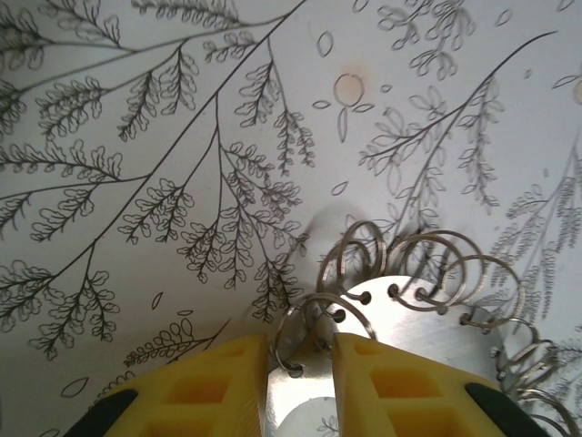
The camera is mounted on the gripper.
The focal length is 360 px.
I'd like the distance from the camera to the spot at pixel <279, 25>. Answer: approximately 0.093 meters
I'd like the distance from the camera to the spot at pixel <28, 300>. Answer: approximately 0.084 meters
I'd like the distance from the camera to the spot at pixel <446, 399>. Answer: approximately 0.060 meters
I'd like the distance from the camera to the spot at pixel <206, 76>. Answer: approximately 0.090 meters
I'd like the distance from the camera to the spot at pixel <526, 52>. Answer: approximately 0.115 meters
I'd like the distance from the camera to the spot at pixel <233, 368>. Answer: approximately 0.072 meters
